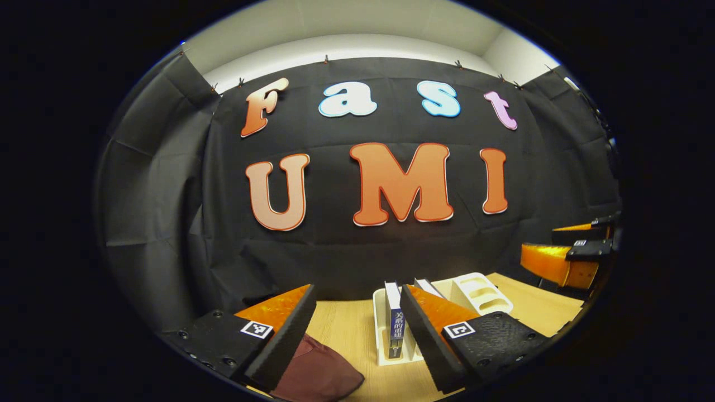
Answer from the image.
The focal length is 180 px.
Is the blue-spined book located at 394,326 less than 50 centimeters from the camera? Yes
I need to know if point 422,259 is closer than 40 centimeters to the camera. No
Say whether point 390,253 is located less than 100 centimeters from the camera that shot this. Yes
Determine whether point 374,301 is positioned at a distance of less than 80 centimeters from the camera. Yes
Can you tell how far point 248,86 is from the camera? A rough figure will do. 66 centimeters
